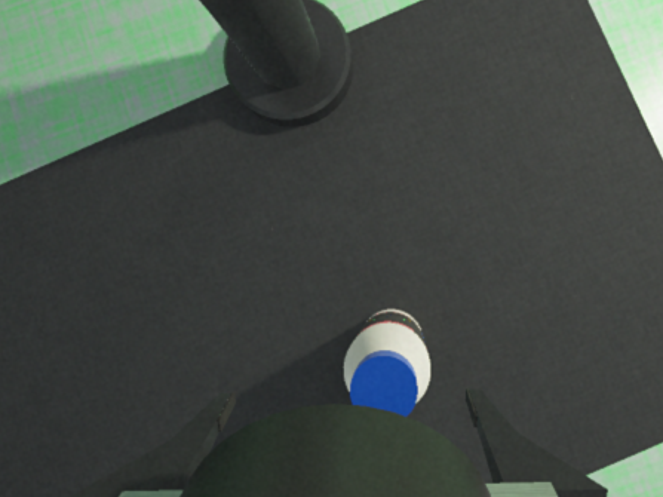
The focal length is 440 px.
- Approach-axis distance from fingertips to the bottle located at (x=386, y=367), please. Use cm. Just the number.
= 2.3
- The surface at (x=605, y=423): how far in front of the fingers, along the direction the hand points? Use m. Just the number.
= 0.109
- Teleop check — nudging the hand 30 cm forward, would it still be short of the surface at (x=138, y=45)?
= No
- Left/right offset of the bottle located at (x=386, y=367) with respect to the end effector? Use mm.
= right by 14
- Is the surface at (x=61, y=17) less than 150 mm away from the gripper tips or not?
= No
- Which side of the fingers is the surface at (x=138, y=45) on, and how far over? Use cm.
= left by 16.6
